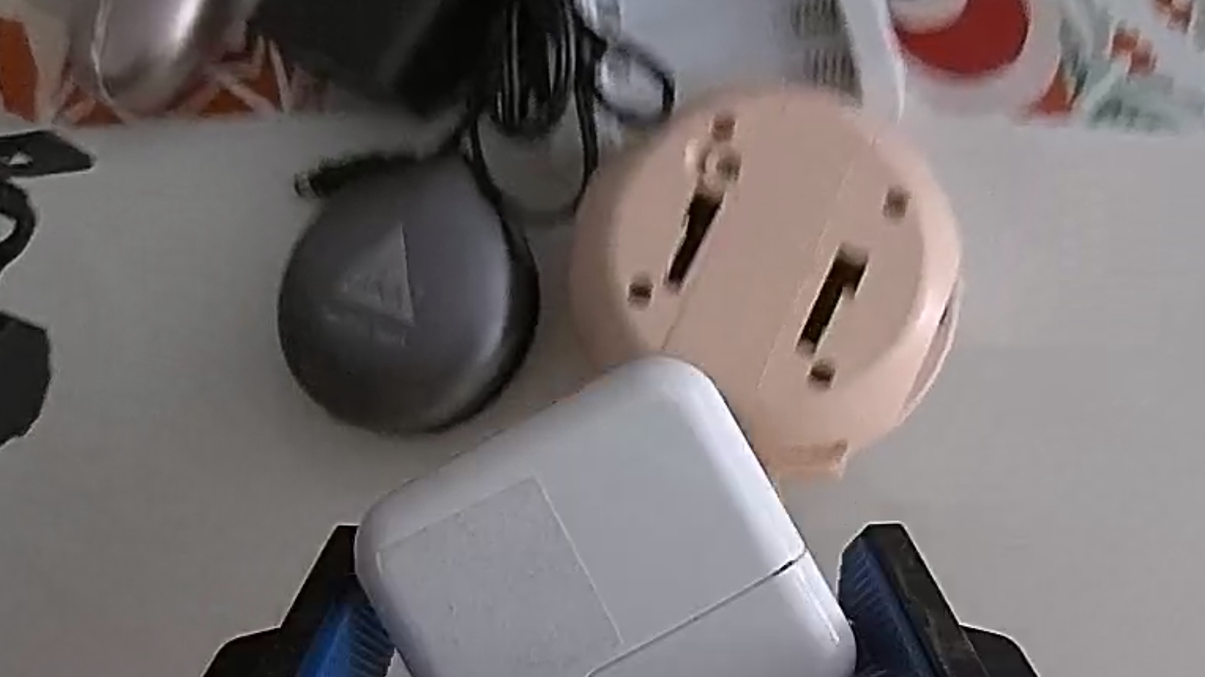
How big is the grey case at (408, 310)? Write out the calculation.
Real size ≈ 5.6 cm
Edges: (381, 158), (431, 432)
Size in pixels = √((431 − 381)² + (432 − 158)²) = 279 px
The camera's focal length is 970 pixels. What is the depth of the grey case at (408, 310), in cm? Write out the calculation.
Distance from the camera = focal length × real size / size in pixels = 970 × 5.6 / 279 = 19.5 cm
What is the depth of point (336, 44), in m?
0.20
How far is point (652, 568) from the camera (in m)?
0.09
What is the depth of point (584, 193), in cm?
18.6
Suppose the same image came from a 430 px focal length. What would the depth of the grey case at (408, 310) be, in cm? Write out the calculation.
Distance from the camera = focal length × real size / size in pixels = 430 × 5.6 / 279 = 8.6 cm
